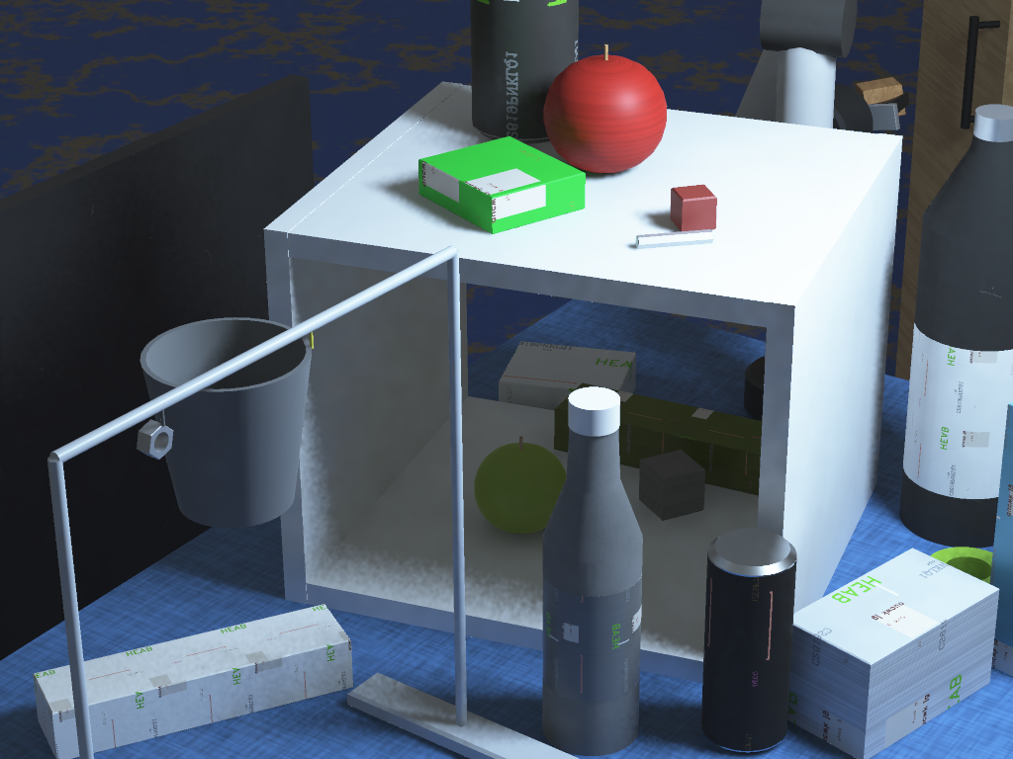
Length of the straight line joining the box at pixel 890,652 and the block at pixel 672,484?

28 centimeters

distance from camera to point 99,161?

195 centimeters

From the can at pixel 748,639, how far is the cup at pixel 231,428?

37 centimeters

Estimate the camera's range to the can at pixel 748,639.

137 centimeters

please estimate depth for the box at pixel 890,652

139 centimeters

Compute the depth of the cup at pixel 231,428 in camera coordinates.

117 centimeters

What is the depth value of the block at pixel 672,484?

163 centimeters

